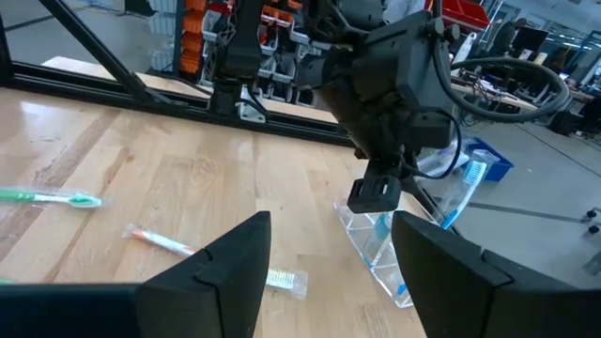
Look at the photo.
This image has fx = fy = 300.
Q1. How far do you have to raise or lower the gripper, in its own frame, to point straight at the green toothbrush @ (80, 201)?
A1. Down: 3.7 in.

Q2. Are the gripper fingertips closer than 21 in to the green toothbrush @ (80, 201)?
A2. Yes.

